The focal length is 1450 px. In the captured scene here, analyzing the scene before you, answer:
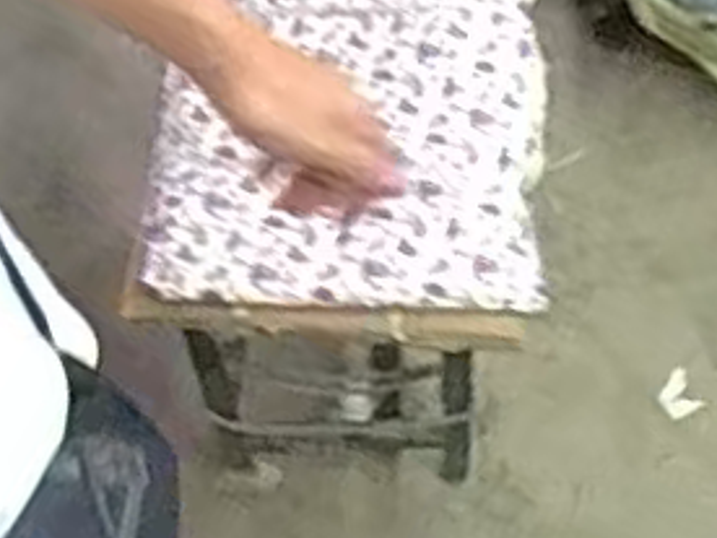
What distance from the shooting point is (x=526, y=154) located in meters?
1.241

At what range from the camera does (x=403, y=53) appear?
1.297 m

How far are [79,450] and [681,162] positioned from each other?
127.5cm

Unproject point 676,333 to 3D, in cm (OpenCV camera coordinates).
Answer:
(36.9, 7.5, 167.3)

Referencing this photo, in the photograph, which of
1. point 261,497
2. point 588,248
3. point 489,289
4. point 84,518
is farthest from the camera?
point 588,248

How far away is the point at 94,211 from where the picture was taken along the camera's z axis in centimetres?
190.1

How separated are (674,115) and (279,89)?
1.219 metres

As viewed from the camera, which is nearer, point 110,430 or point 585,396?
point 110,430

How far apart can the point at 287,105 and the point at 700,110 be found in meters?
1.215

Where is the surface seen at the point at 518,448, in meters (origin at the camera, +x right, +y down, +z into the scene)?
(0.178, 0.200, 1.610)

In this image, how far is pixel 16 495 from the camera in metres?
0.571

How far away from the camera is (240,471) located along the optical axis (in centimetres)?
158.4

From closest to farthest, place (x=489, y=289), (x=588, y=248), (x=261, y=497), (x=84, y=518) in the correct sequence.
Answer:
(x=84, y=518) < (x=489, y=289) < (x=261, y=497) < (x=588, y=248)

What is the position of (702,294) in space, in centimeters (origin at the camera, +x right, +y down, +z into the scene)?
(40.5, 3.0, 169.9)

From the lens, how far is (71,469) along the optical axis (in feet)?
2.189

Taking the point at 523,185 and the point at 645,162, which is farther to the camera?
the point at 645,162

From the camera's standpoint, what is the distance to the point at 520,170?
1235 mm

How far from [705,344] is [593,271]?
16.5 cm

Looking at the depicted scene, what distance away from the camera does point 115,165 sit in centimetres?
191.8

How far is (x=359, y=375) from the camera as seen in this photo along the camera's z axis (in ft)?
5.122

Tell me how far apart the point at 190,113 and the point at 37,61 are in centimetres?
71.1

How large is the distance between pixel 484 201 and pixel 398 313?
126 millimetres
